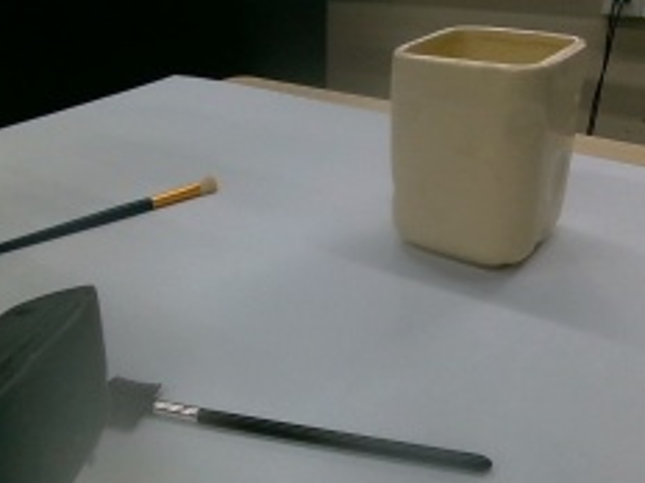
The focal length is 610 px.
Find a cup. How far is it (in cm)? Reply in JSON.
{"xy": [479, 142], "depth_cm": 29.2}
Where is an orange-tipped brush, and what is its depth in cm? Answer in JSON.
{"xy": [95, 217], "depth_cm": 39.9}
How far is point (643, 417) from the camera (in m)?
0.237
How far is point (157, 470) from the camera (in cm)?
22.5
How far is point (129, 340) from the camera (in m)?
0.292
